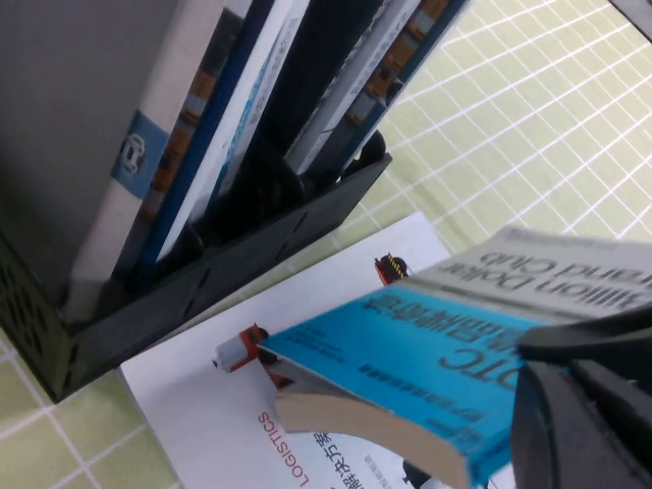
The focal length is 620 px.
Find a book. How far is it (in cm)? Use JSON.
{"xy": [194, 24], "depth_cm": 22.1}
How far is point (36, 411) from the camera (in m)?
0.373
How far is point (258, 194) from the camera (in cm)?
43.3
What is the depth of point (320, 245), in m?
0.518
